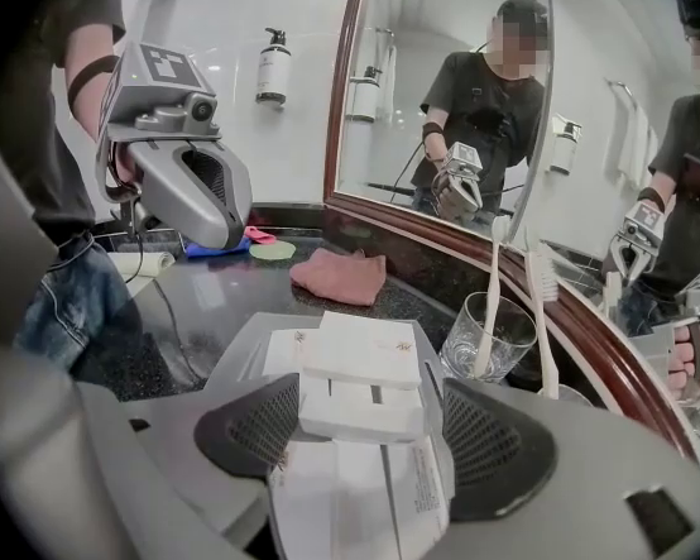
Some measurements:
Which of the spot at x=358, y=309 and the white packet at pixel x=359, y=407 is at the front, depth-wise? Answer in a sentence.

Looking at the spot at x=358, y=309 and the white packet at pixel x=359, y=407, the camera sits closer to the white packet at pixel x=359, y=407.

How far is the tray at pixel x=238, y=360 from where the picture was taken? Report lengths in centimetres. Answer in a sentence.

The camera is separated from the tray at pixel x=238, y=360 by 15.1 cm.

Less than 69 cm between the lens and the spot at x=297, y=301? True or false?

true

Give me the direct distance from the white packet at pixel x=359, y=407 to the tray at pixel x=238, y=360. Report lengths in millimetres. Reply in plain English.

Straight-line distance, the white packet at pixel x=359, y=407 to the tray at pixel x=238, y=360: 112 mm.

